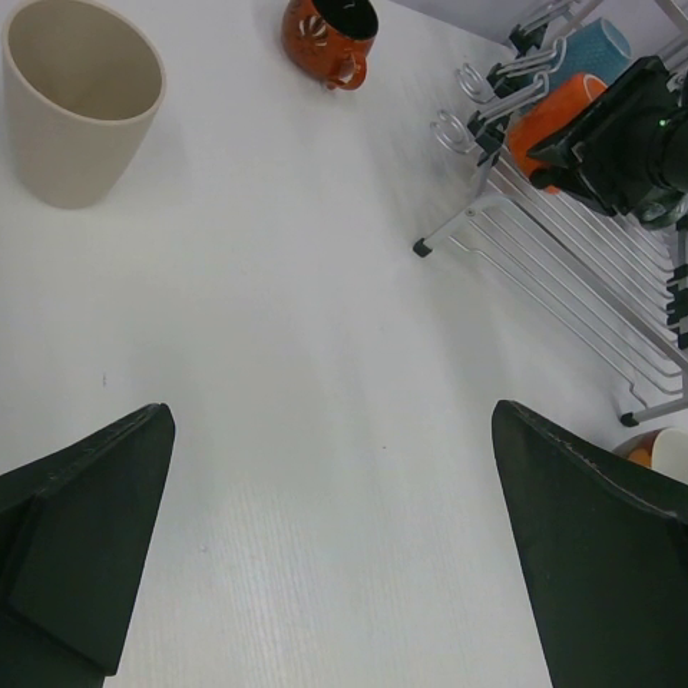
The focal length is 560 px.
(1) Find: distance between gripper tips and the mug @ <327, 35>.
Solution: approx. 424 mm
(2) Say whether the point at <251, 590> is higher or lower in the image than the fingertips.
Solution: lower
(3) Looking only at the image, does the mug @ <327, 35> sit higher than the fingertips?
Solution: yes
